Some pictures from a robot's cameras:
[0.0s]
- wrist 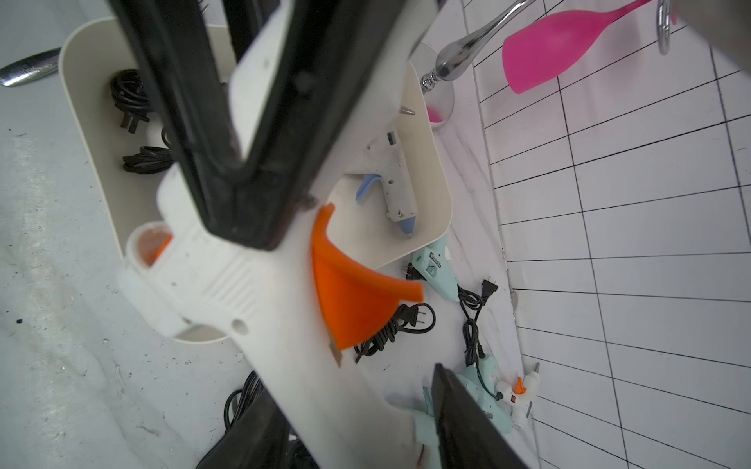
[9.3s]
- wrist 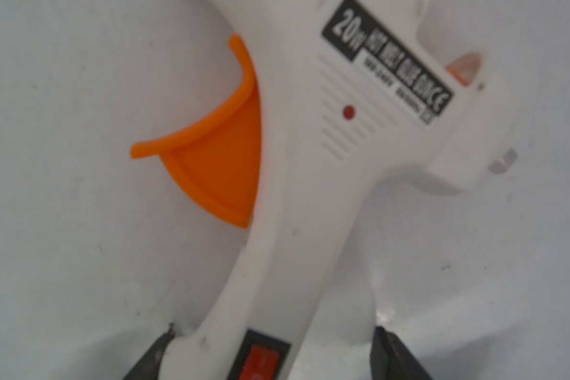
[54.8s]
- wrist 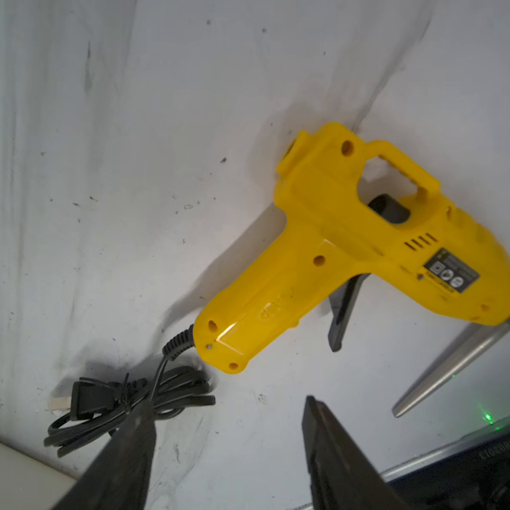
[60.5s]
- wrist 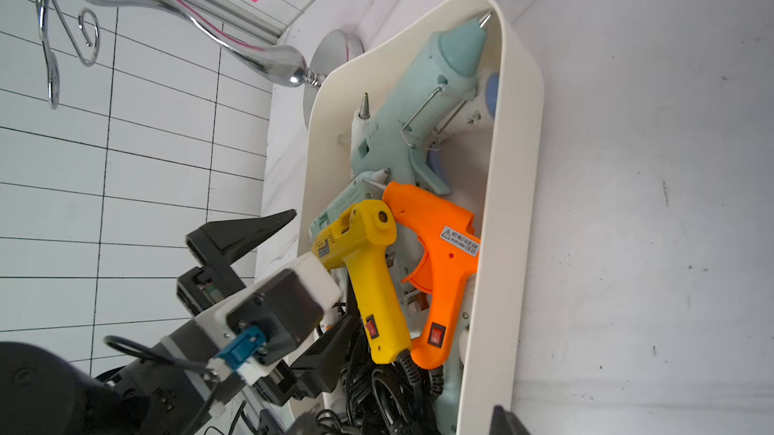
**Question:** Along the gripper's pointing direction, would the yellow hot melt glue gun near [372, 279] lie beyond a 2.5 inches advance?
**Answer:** Yes

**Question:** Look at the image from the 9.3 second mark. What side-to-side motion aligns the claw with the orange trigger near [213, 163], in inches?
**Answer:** 0.7 to the left

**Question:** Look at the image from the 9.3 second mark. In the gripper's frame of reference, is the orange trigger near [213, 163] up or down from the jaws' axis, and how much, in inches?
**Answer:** 2.1 up

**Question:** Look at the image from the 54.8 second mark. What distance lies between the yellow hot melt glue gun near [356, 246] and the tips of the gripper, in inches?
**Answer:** 2.7

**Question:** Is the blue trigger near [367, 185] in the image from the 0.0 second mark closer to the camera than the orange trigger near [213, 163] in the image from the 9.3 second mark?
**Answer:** No

